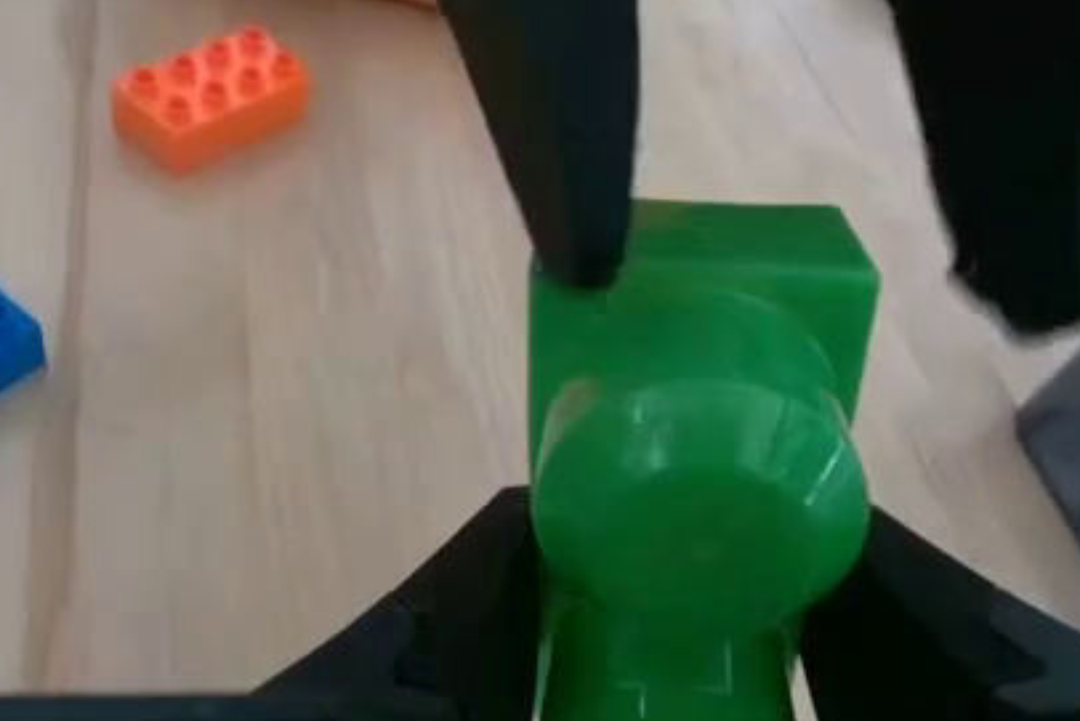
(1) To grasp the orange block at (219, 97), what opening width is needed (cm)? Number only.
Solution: 3.7
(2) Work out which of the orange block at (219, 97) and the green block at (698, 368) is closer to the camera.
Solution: green block
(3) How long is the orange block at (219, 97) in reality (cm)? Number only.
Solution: 6.8
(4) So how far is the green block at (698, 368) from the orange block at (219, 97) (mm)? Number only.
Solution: 280
